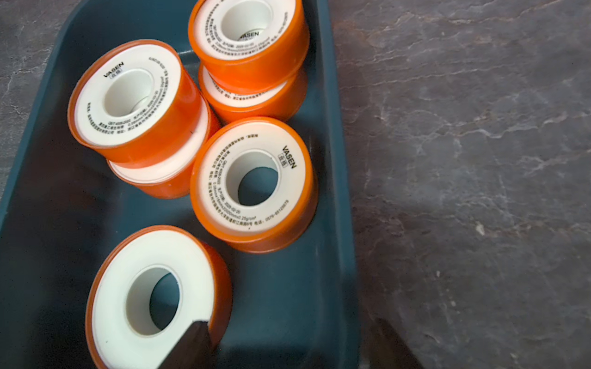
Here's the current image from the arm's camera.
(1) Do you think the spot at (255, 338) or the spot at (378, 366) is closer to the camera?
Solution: The spot at (378, 366).
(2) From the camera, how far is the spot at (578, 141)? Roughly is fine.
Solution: About 18 centimeters.
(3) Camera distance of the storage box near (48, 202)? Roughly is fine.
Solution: About 16 centimeters.
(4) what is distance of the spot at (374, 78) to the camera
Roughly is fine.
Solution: About 21 centimeters.
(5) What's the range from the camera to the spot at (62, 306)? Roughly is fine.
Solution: About 17 centimeters.
